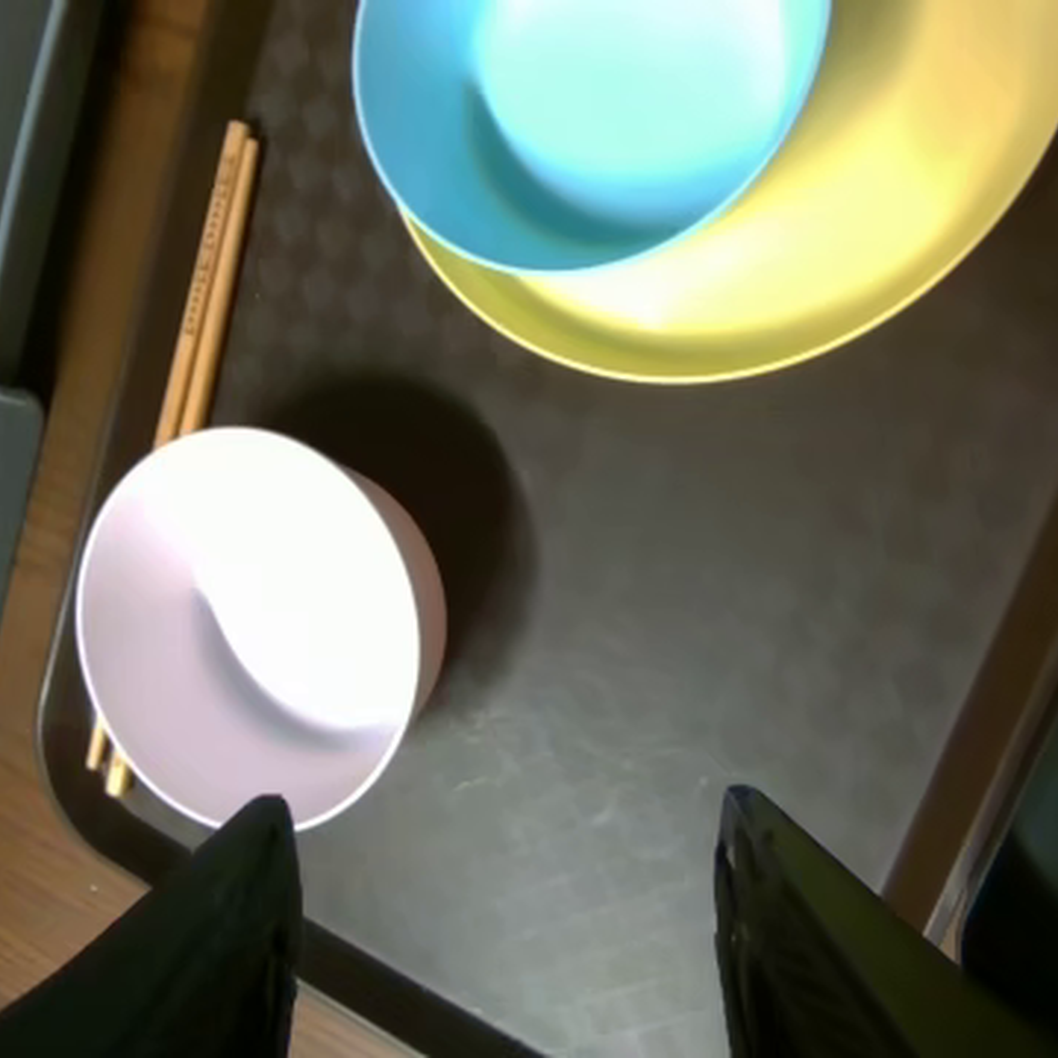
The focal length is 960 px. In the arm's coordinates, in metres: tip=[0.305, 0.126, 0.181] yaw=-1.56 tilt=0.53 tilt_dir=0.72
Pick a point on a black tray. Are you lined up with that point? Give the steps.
Black tray: pixel (736, 548)
Where the gripper would land: (731, 629)
Gap right in the image ≈ 0.001 m
Gap up in the image ≈ 0.023 m
Image right, in the arm's axes = (cos(yaw), sin(yaw)) = (cos(-1.56), sin(-1.56)) = (0.011, -1.000)
Image up, in the arm's axes = (-sin(yaw), cos(yaw)) = (1.000, 0.011)
Move = gap right · image right + gap up · image up = 0.001 · (0.011, -1.000) + 0.023 · (1.000, 0.011) = (0.023, -0.001) m
New position = tip + move = (0.305, 0.126) + (0.023, -0.001) = (0.328, 0.125) m
Length of the move = √(0.023² + (-0.001)²) = 0.023 m
Lined up (within 0.02 m)? 0.023 ≥ 0.02, so no
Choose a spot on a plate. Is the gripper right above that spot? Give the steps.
Plate: pixel (912, 157)
Where the gripper would land: (731, 629)
Gap right in the image ≈ 0.045 m
Gap up in the image ≈ 0.125 m
Image right, in the arm's axes = (cos(yaw), sin(yaw)) = (cos(-1.56), sin(-1.56)) = (0.011, -1.000)
Image up, in the arm's axes = (-sin(yaw), cos(yaw)) = (1.000, 0.011)
Move = gap right · image right + gap up · image up = 0.045 · (0.011, -1.000) + 0.125 · (1.000, 0.011) = (0.125, -0.044) m
New position = tip + move = (0.305, 0.126) + (0.125, -0.044) = (0.430, 0.082) m
Length of the move = √(0.125² + (-0.044)²) = 0.133 m
Lined up (within 0.02 m)? 0.133 ≥ 0.02, so no
